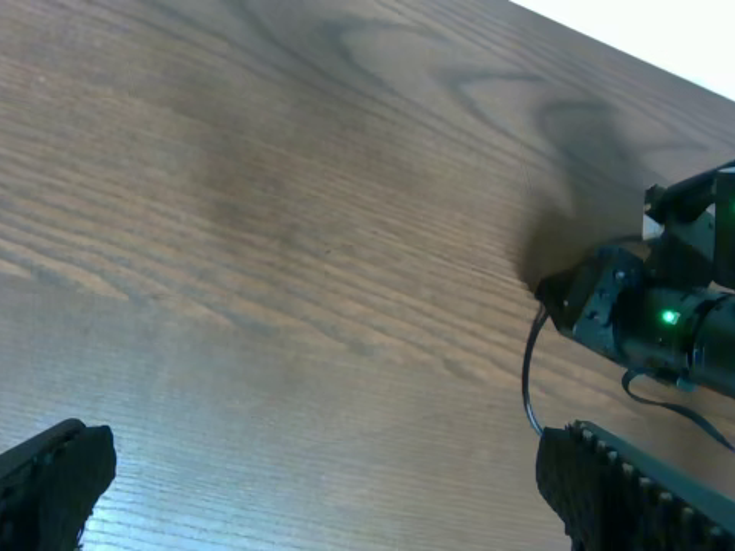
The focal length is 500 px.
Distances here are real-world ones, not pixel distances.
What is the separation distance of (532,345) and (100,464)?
39.2 cm

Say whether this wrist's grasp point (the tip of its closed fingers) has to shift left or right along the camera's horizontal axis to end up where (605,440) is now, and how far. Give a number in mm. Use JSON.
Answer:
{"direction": "right", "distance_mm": 47}

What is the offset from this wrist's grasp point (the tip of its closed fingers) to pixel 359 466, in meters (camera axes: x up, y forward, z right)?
(-0.108, 0.274, 0.002)

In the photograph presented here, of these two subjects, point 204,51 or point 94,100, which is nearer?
point 94,100

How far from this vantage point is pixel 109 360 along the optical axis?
1.045 feet

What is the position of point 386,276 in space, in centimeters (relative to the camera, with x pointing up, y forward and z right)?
(-0.1, 39.5, 1.4)

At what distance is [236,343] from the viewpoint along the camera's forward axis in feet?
1.14

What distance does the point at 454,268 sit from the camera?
41.7 centimetres

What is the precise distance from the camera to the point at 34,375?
30.2 cm

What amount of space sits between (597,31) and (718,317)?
0.34 m

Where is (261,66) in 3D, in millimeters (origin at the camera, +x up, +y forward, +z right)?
(163, 381, -83)

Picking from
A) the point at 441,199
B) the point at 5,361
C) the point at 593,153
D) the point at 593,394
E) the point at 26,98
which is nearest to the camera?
the point at 5,361

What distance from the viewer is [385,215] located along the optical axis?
15.79 inches

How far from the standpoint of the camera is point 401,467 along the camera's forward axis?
0.38 metres

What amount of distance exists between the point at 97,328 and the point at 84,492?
0.891ft

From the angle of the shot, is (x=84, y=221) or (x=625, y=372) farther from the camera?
(x=625, y=372)

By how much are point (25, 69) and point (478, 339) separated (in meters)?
0.39

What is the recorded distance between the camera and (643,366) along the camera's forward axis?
33.2 cm

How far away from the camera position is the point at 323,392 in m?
0.37

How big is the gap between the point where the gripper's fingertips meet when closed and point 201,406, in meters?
0.27

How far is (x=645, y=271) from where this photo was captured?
34.3 centimetres

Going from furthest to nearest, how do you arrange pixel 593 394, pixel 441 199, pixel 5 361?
pixel 593 394
pixel 441 199
pixel 5 361

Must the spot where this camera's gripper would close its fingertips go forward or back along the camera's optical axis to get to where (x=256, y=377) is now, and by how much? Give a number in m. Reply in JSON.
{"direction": "forward", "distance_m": 0.256}

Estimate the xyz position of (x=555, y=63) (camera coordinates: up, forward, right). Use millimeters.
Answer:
(200, 482, 176)

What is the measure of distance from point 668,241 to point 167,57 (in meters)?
0.38

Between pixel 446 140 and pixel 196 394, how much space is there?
0.939ft

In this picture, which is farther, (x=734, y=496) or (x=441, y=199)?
(x=734, y=496)
